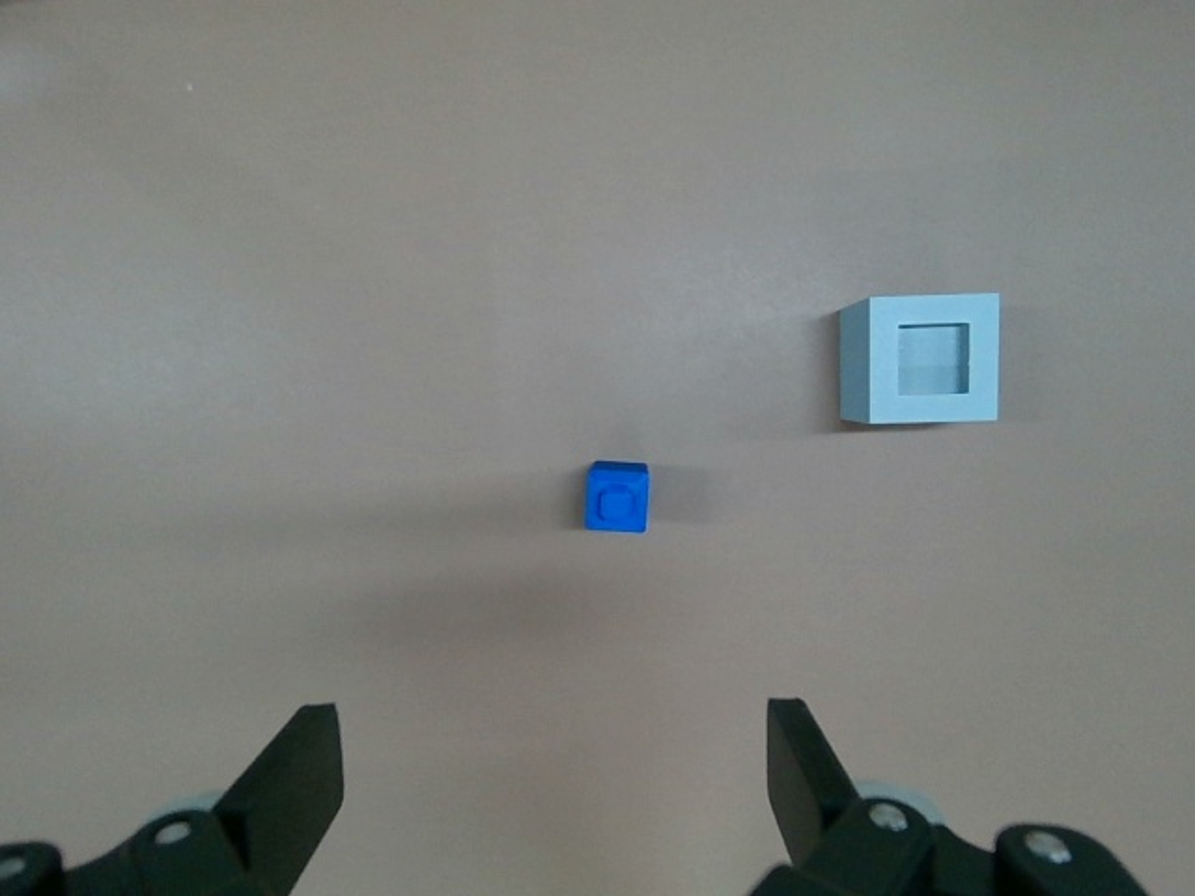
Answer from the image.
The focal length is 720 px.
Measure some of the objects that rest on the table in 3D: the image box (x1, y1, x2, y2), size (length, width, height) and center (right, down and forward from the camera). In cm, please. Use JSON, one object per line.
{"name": "light blue box", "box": [840, 293, 999, 424], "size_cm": [9.6, 8.9, 8.0], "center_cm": [23.7, -6.6, 54.5]}
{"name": "blue cube", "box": [584, 461, 650, 534], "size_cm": [4.8, 4.5, 8.2], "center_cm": [1.6, 3.5, 56.6]}

